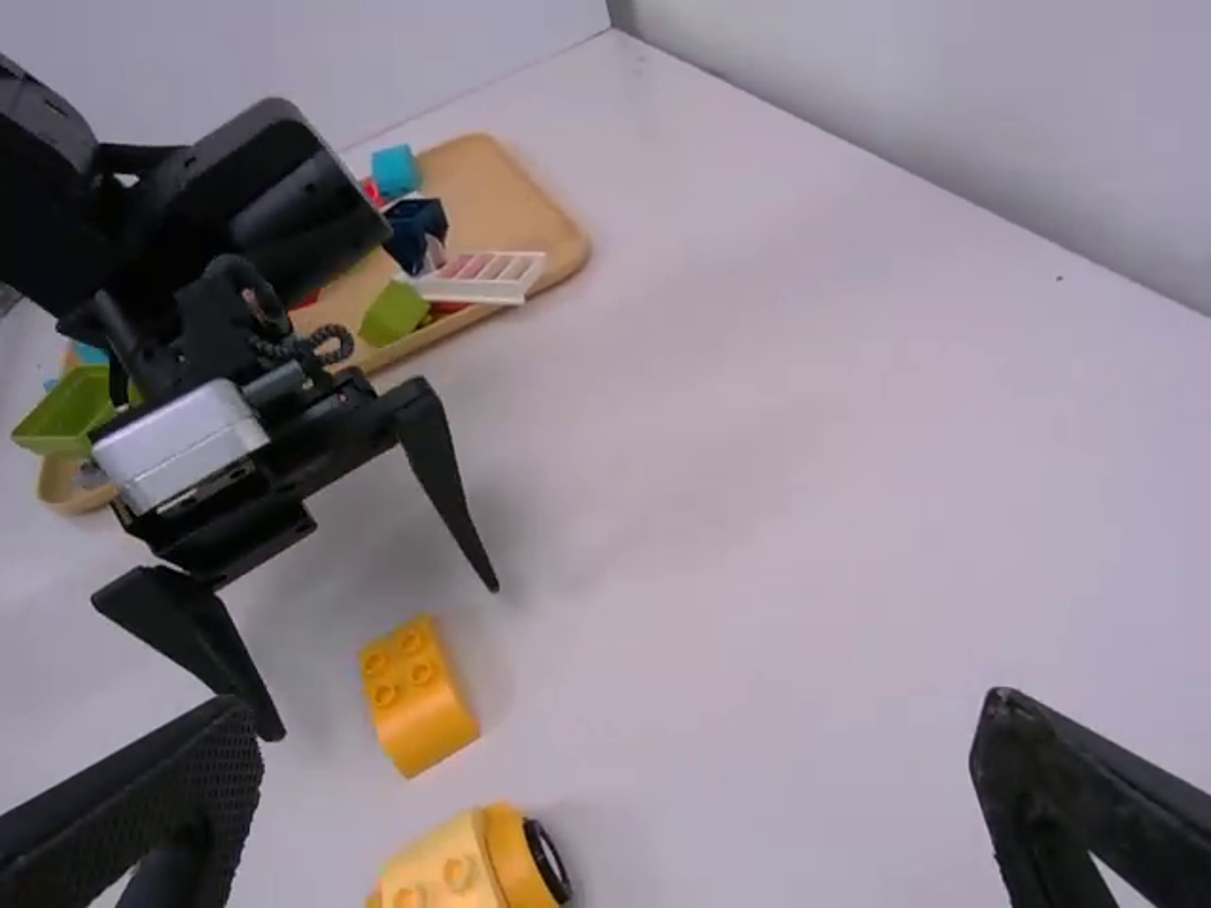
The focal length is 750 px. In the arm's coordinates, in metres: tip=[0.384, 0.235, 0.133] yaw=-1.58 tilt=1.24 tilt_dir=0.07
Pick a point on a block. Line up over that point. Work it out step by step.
Block: at (422, 717)
Where the gripper would land: below the image
Offset right in the image ≈ -0.108 m
Offset up in the image ≈ 0.083 m
Image right, in the arm's axes = (cos(yaw), sin(yaw)) = (cos(-1.58), sin(-1.58)) = (-0.009, -1.000)
Image up, in the arm's axes = (-sin(yaw), cos(yaw)) = (1.000, -0.009)
Move = offset right × image right + offset up × image up = -0.108 × (-0.009, -1.000) + 0.083 × (1.000, -0.009) = (0.084, 0.107) m
New position = tip + move = (0.384, 0.235) + (0.084, 0.107) = (0.468, 0.342) m
Length of the move = √(0.084² + 0.107²) = 0.136 m
Lined up before the move (within 0.02 m)? 0.136 ≥ 0.02, so no
